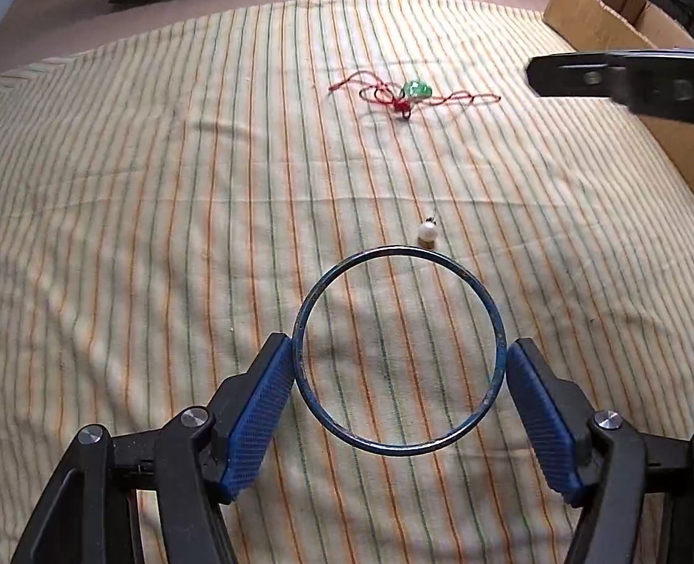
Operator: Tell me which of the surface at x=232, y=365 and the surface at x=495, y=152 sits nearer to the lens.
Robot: The surface at x=232, y=365.
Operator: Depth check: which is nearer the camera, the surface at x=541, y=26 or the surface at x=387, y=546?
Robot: The surface at x=387, y=546.
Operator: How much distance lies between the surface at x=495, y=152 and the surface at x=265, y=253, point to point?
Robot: 13.3cm.
